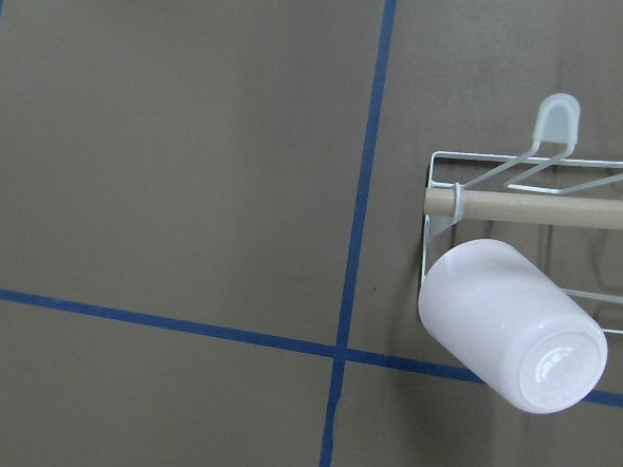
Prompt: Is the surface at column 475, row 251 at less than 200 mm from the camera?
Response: No.

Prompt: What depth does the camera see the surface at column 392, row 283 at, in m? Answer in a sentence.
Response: The camera is separated from the surface at column 392, row 283 by 0.406 m.

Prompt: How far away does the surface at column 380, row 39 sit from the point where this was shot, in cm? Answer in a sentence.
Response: The distance between the lens and the surface at column 380, row 39 is 42.8 cm.

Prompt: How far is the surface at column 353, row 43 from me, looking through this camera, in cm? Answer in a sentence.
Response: The depth of the surface at column 353, row 43 is 43.1 cm.

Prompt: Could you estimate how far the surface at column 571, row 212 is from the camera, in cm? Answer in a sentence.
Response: The range from the camera to the surface at column 571, row 212 is 22.6 cm.

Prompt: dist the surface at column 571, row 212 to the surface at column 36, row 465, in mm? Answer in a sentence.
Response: The surface at column 571, row 212 and the surface at column 36, row 465 are 481 mm apart.

